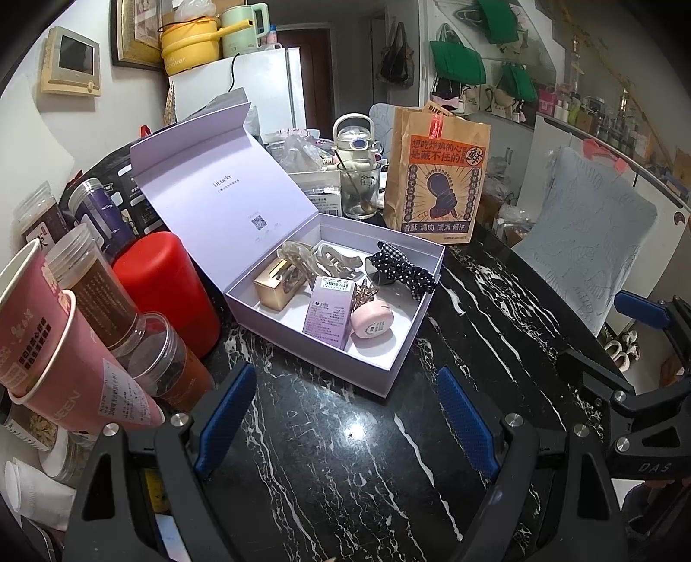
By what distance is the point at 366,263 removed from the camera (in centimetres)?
39.2

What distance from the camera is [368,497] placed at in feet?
0.642

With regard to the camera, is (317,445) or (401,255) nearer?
(317,445)

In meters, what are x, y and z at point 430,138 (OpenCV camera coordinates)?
(0.126, -0.225, 0.327)

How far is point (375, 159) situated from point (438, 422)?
0.535 metres

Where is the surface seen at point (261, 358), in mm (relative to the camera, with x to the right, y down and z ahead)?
(-104, 82, 314)

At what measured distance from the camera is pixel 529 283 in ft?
1.266

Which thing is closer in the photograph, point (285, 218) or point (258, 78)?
point (285, 218)

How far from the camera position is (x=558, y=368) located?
0.268 m

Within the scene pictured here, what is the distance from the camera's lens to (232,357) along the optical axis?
0.315m

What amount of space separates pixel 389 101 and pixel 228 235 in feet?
8.458

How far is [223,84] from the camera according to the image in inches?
26.28

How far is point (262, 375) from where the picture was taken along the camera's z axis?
297 mm

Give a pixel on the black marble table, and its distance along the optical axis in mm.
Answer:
[345,466], 221 mm

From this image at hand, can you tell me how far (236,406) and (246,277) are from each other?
273 mm

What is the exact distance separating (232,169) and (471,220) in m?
0.419

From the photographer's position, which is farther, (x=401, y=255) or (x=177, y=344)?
(x=401, y=255)

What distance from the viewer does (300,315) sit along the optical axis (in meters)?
0.356
